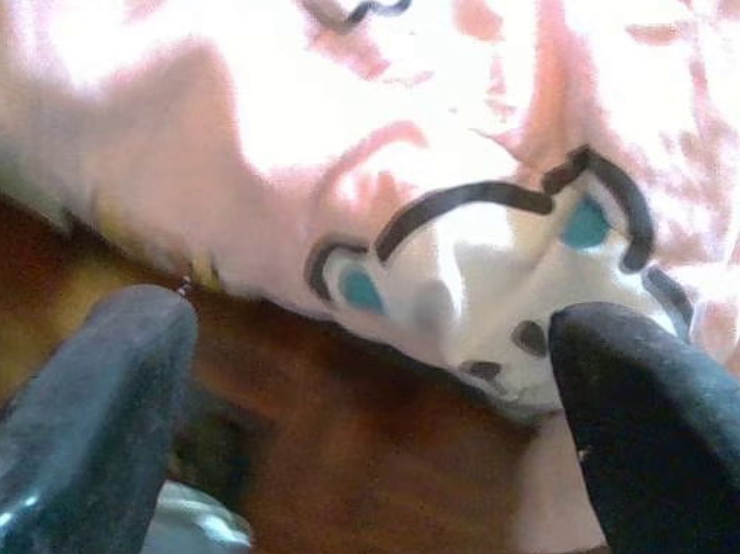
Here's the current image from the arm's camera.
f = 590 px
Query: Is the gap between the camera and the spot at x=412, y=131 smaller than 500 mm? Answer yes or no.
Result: yes
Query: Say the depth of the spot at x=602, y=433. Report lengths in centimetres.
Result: It's roughly 8.6 cm from the lens.
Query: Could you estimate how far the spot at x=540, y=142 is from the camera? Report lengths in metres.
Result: Roughly 0.212 m.
